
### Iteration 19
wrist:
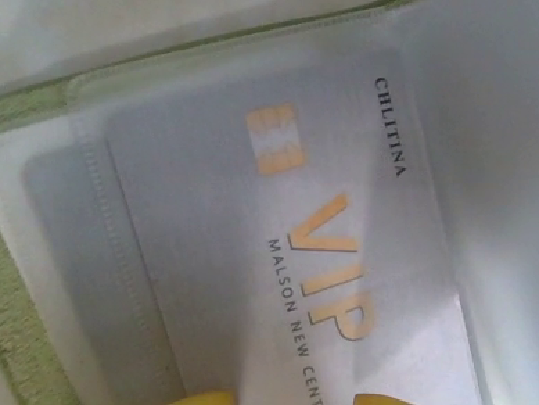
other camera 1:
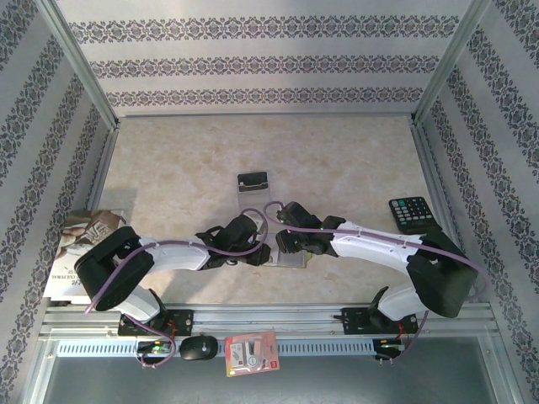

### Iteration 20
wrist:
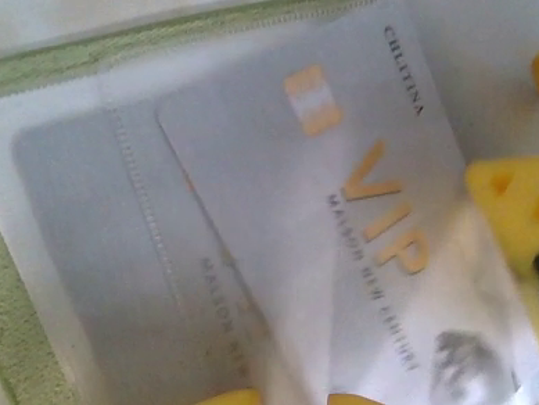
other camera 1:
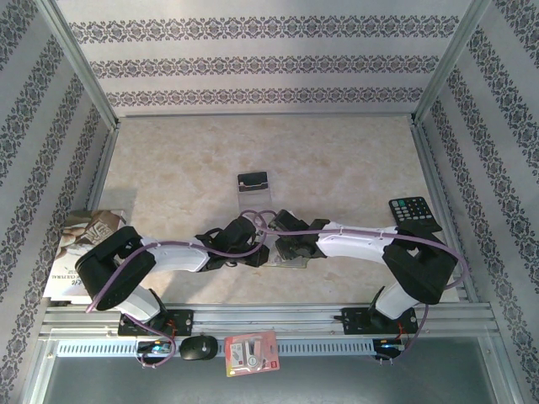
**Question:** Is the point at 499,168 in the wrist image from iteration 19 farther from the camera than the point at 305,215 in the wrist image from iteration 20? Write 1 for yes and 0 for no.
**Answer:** 1

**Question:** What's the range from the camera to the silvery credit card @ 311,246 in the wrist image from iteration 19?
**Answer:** 3.8 inches.

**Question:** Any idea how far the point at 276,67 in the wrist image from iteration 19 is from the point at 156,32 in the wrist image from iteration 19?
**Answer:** 0.9 inches.

